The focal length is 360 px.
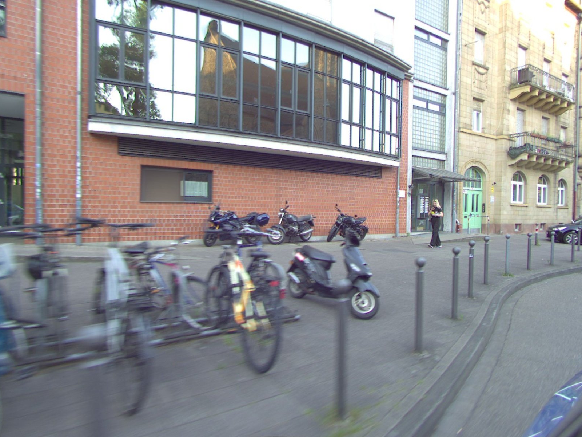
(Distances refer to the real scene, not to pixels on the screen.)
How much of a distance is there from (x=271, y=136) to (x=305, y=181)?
2.62 metres

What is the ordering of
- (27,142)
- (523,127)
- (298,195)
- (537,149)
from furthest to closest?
(523,127), (537,149), (298,195), (27,142)

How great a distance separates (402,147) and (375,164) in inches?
66.3

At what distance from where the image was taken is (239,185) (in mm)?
12094

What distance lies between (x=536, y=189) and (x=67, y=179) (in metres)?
25.3

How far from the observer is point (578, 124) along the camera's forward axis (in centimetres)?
2744

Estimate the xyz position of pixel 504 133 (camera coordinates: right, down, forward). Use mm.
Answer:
(12074, -4631, 20918)

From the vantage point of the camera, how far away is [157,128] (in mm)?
9937

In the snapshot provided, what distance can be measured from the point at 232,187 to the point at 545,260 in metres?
9.77

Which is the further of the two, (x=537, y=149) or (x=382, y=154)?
(x=537, y=149)

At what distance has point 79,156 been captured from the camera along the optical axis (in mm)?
9323

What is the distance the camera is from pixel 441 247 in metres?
12.9

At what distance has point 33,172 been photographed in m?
8.85

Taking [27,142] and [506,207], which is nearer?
[27,142]

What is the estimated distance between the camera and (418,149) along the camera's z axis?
58.0 feet

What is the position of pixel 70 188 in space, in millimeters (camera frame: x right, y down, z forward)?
(-5839, -777, 9317)

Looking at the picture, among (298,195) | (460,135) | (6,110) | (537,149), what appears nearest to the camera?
(6,110)

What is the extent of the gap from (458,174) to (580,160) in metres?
17.7

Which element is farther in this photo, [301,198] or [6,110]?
[301,198]

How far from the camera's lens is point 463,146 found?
63.5ft

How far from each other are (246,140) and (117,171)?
151 inches

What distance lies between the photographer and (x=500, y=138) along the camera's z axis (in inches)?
833

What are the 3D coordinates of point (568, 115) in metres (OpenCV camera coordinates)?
(19.72, -7.03, 26.40)
